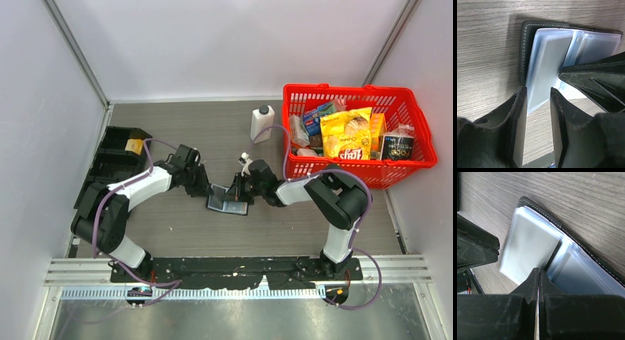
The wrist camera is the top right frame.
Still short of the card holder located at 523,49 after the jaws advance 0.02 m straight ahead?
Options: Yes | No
Yes
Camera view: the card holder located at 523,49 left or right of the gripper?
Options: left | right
left
